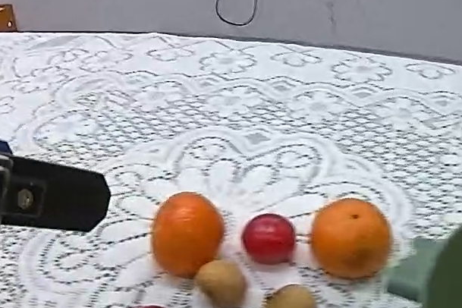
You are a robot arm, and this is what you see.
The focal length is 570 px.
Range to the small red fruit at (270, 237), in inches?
It's roughly 13.0 inches from the lens.

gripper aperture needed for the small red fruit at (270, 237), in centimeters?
3.2 centimeters wide.

